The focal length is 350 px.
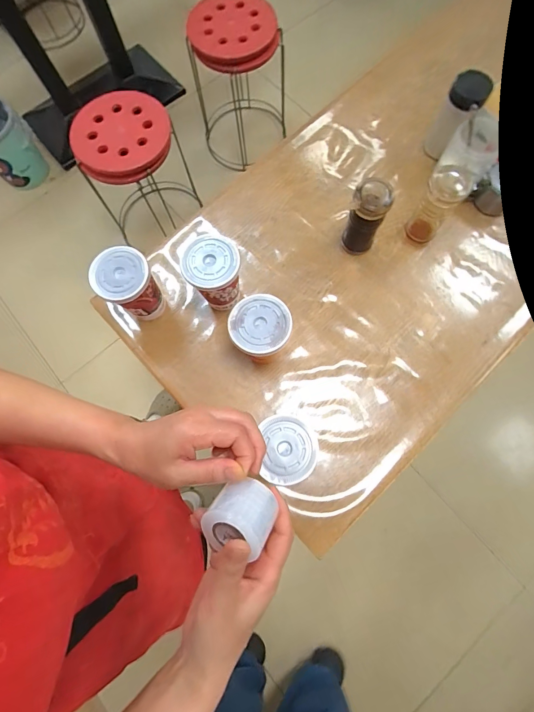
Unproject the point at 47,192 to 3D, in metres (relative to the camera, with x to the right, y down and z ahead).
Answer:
(-1.008, -0.750, 1.608)

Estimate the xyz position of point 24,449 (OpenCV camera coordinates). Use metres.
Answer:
(-0.264, 0.102, 0.381)

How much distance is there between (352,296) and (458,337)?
191mm

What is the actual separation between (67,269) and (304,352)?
1657 mm

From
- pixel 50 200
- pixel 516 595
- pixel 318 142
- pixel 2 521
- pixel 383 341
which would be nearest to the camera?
pixel 2 521

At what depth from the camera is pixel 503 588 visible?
3.687 ft

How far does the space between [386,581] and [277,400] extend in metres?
0.952

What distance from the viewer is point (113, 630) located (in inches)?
15.62

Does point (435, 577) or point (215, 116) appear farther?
point (215, 116)

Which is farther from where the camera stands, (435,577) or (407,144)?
(435,577)

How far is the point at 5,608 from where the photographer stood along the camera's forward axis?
0.745 ft

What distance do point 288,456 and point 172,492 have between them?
0.995ft

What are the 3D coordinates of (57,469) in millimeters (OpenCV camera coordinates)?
(-237, 129, 395)

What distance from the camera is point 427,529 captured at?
1207 millimetres

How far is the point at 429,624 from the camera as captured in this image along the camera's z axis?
3.672 feet

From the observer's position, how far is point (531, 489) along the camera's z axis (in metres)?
1.176

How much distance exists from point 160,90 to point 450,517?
2.227 meters

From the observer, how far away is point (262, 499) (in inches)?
11.74

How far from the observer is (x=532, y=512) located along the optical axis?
3.811 ft

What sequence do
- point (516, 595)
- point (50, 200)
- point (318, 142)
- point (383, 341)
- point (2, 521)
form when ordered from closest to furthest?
point (2, 521), point (383, 341), point (318, 142), point (516, 595), point (50, 200)

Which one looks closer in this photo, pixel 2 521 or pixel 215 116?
pixel 2 521

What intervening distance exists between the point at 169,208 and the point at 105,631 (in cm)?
164.3

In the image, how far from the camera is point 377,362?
0.593 metres
